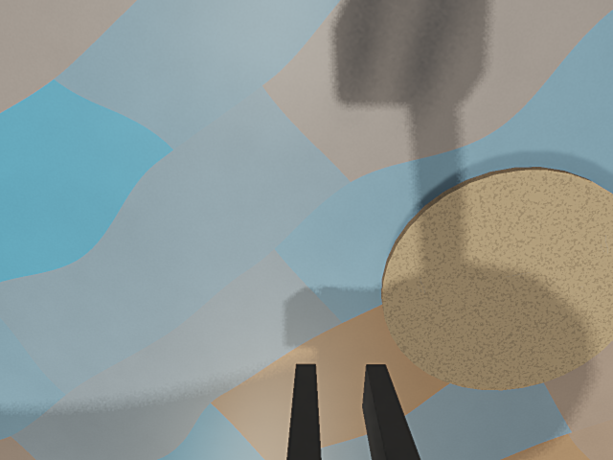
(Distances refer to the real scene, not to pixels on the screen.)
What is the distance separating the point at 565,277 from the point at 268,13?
14.2 cm

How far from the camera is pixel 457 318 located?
17.6 centimetres

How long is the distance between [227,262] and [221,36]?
0.082 m

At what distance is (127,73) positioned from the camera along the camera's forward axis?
14.7 centimetres

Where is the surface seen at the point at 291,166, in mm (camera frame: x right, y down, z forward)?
(-5, -23, 158)

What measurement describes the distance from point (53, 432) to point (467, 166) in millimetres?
230

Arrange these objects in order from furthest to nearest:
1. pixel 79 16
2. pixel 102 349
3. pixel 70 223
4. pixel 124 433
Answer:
pixel 124 433
pixel 102 349
pixel 70 223
pixel 79 16

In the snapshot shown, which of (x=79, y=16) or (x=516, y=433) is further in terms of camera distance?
(x=516, y=433)

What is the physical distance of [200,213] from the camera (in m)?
0.167

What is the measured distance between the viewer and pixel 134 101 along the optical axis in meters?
0.151

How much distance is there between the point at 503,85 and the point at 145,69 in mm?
119

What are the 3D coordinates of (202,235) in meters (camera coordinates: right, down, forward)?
(-0.040, 0.002, 0.171)

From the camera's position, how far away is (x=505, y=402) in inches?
7.77

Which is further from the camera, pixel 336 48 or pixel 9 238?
pixel 9 238

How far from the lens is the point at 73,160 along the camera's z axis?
0.527ft

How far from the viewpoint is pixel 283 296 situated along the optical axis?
0.180 meters

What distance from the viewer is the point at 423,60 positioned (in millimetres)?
142

